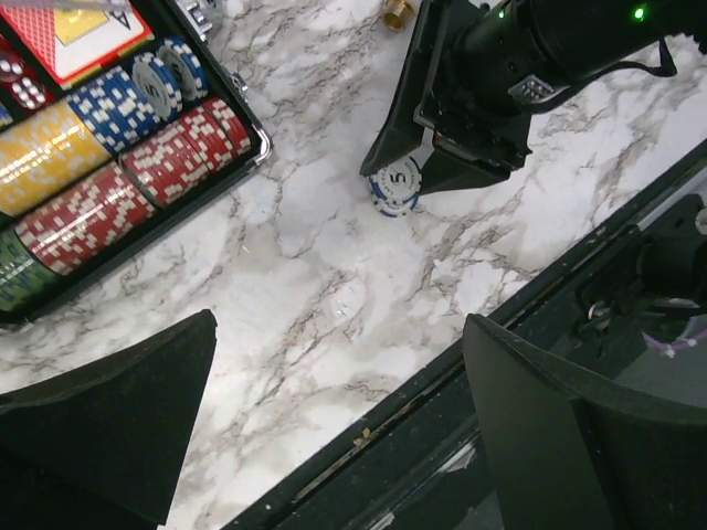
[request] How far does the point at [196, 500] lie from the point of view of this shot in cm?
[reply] ~33.3 cm
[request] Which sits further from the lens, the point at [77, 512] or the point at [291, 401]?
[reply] The point at [291, 401]
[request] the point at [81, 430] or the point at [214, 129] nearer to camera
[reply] The point at [81, 430]
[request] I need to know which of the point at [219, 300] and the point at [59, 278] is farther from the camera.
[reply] The point at [219, 300]
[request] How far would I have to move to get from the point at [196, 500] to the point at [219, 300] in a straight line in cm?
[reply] ~15.7 cm
